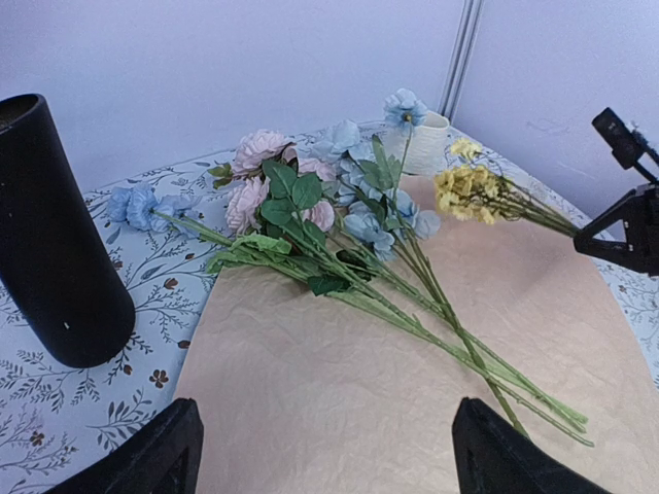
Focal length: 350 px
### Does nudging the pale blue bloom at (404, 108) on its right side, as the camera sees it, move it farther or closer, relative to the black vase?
closer

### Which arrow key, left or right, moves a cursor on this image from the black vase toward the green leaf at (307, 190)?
right

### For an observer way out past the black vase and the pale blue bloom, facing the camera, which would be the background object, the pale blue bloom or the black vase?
the black vase

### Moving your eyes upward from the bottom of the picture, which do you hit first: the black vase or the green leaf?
the black vase

